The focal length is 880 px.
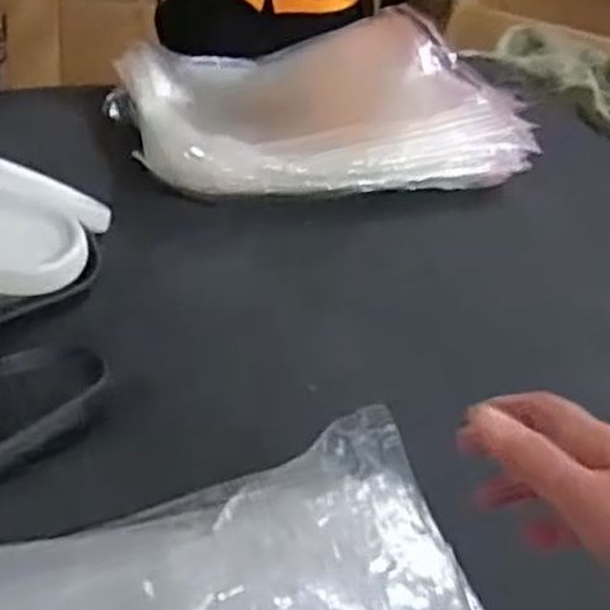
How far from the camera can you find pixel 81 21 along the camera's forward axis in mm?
2374

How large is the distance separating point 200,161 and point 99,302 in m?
0.16

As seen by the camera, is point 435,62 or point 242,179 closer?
point 242,179

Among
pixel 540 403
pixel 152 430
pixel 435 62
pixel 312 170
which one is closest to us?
pixel 540 403

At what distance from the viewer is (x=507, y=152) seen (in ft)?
3.08

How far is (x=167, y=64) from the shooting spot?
3.296 feet

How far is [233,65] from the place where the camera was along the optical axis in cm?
105.3

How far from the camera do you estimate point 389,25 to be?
1126mm

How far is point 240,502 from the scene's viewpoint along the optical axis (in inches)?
18.15

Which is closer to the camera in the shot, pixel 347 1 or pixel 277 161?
pixel 277 161

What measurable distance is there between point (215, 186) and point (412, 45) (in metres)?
0.42

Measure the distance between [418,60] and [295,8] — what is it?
17.5 cm

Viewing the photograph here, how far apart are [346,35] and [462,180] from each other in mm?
307

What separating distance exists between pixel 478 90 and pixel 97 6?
5.541 feet

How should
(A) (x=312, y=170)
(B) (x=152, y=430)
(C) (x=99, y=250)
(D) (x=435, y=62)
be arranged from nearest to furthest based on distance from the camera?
(B) (x=152, y=430)
(C) (x=99, y=250)
(A) (x=312, y=170)
(D) (x=435, y=62)

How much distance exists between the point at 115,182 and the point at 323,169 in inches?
8.33

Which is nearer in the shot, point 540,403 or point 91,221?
point 540,403

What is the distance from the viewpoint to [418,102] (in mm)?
985

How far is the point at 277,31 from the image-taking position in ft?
3.81

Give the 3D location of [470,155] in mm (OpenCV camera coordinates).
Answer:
(177, -161, 928)

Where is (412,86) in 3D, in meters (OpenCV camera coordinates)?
(0.129, -0.262, 1.027)

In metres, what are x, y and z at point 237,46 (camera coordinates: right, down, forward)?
(-0.092, -0.352, 1.154)

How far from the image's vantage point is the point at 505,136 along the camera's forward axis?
942 millimetres
